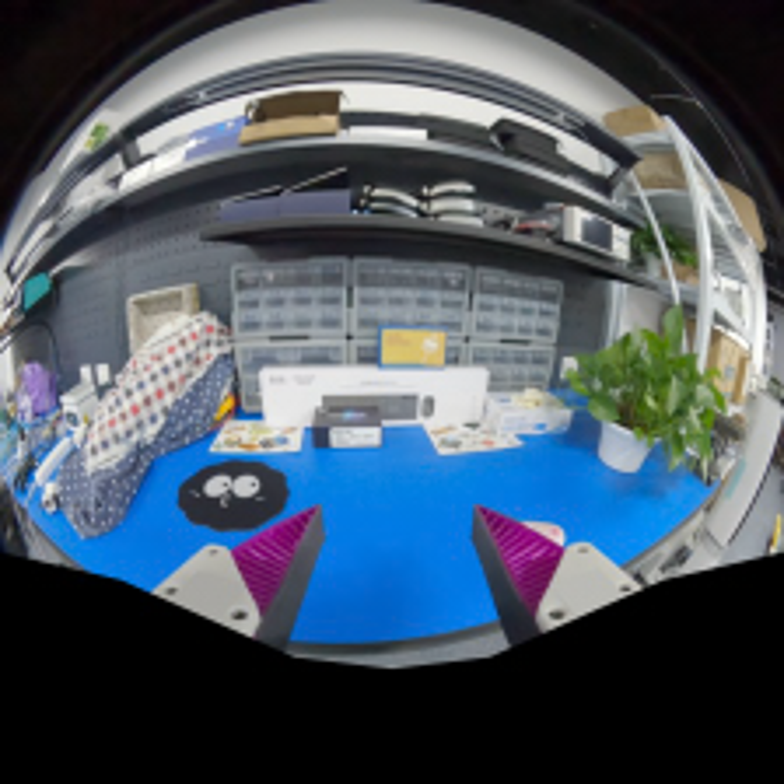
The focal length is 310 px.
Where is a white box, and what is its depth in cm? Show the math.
Position in the image: (449, 397)
Edges: (264, 397), (484, 397)
Span in the image = 484 - 264 = 220 px
Actual span ≈ 53.4 cm
Distance = focal length * actual span / span in the image = 310 * 53.4 / 220 = 75.2 cm
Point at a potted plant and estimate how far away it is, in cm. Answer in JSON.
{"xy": [649, 407], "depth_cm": 42.0}
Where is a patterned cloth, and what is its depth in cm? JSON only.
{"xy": [180, 351], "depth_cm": 58.0}
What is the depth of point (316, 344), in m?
0.712
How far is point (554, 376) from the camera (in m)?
1.013
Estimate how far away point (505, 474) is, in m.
0.558
